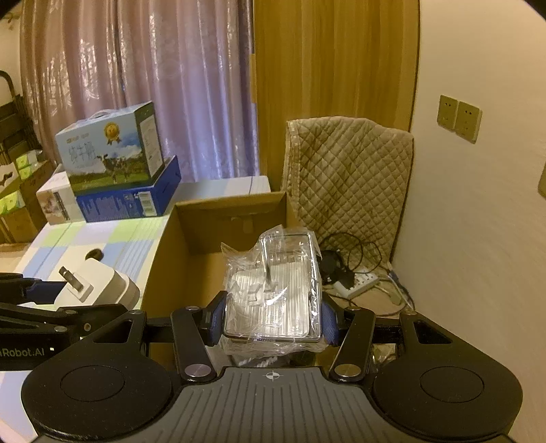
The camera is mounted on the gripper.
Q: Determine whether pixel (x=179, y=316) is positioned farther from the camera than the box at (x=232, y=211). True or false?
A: False
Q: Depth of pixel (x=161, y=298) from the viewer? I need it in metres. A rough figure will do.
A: It's roughly 0.33 metres from the lens.
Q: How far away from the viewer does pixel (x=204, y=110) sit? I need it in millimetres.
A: Estimated at 1386 millimetres.
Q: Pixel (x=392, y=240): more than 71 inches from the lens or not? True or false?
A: False
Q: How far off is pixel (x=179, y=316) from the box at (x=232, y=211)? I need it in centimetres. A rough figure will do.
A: Around 39 centimetres.
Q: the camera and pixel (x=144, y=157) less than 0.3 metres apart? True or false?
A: False
